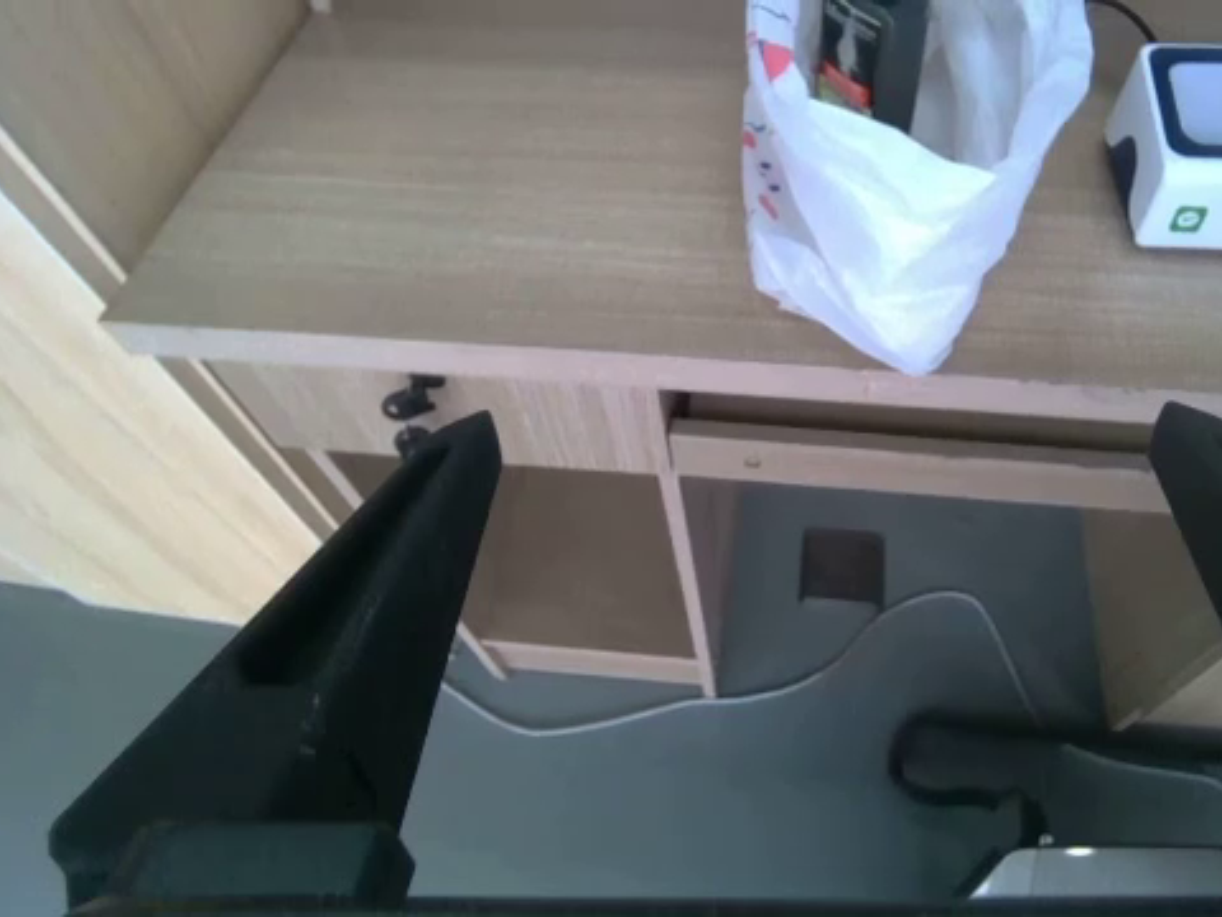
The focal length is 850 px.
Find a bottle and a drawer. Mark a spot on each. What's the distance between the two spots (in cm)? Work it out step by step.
Bottle: at (871, 64), depth ≈ 48.6 cm
Drawer: at (586, 429), depth ≈ 54.1 cm
Gap across the image ≈ 27.2 cm
Depth gap = 54.1 − 48.6 = 5.5 cm
Total distance = √(gap across the image² + depth gap²) = √(27.2² + 5.5²) = 27.8 cm
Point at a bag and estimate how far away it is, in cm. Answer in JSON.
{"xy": [882, 205], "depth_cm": 36.9}
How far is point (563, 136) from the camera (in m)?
0.556
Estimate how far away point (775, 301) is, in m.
0.470
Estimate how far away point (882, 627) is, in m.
1.103
